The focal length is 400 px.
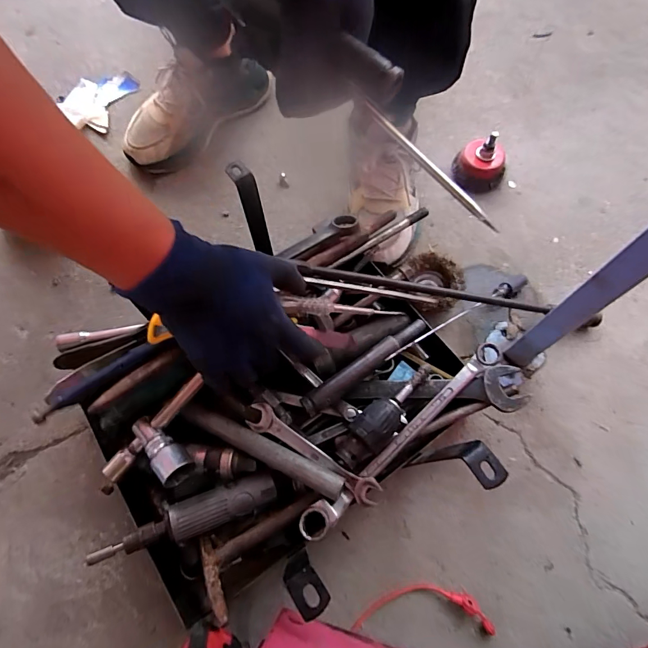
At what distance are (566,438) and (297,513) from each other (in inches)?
11.27

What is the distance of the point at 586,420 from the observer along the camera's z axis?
42.5 cm

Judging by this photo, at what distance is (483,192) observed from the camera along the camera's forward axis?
560 millimetres

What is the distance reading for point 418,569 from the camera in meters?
0.374

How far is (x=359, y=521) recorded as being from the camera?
39.8 centimetres

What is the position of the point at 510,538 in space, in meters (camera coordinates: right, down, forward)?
(0.177, 0.204, 0.381)

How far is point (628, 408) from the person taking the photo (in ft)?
1.400

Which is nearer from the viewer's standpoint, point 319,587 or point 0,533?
point 319,587

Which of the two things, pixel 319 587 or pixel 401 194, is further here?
pixel 401 194

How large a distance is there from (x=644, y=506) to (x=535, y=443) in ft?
0.342

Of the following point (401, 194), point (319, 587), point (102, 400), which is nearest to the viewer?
point (319, 587)

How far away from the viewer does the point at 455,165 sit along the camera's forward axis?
567mm

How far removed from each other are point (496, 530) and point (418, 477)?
0.085 meters

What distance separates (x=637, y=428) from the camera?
41.7 centimetres

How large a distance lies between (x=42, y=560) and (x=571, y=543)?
0.506 meters

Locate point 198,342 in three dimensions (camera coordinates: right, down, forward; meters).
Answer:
(-0.102, 0.015, 0.324)

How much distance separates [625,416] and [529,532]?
0.543 feet

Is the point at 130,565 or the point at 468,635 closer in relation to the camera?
the point at 468,635

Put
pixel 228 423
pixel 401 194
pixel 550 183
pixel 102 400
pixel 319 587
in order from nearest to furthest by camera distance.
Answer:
1. pixel 319 587
2. pixel 102 400
3. pixel 228 423
4. pixel 401 194
5. pixel 550 183

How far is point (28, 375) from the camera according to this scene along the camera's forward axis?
18.64 inches

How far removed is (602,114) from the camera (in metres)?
0.610

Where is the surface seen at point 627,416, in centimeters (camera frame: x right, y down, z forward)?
(32.2, 9.9, 42.5)

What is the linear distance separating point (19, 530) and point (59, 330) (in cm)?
22.4
